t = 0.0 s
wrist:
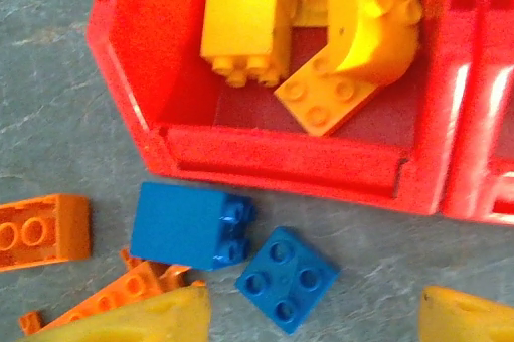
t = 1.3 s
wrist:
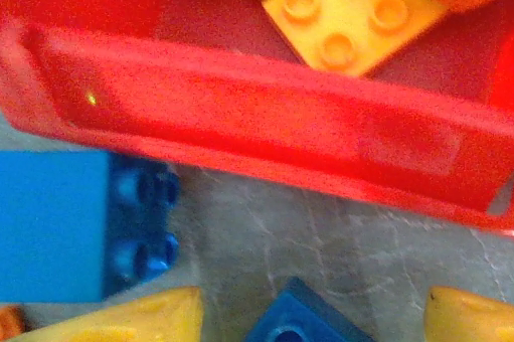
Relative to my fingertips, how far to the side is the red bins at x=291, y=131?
5 millimetres to the left

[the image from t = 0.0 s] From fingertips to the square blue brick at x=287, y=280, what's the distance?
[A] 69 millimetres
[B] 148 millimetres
A

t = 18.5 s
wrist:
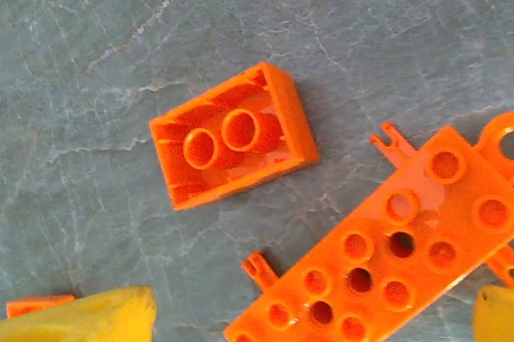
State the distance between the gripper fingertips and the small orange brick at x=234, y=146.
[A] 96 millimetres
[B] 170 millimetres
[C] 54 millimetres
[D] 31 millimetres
C

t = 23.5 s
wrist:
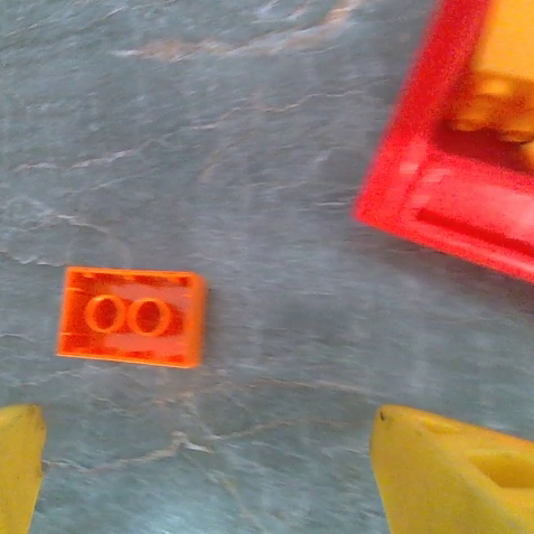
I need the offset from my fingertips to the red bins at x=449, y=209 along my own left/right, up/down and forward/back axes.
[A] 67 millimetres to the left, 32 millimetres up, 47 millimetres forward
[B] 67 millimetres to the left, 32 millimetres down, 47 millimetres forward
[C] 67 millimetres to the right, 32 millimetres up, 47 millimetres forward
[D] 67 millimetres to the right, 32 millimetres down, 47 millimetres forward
C

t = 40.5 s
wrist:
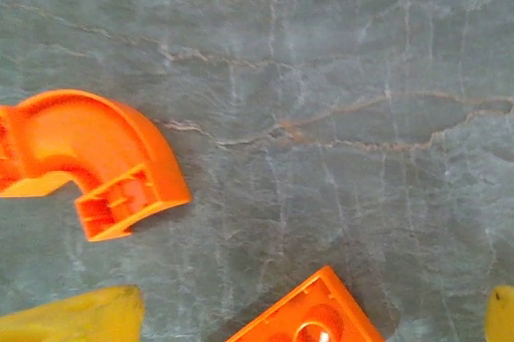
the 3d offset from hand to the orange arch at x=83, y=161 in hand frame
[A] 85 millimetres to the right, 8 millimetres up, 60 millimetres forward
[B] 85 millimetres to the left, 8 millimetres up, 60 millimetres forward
B

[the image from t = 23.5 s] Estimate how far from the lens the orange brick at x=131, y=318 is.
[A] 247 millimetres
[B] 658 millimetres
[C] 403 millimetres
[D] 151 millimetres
D

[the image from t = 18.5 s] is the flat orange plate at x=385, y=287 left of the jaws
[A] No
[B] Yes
A

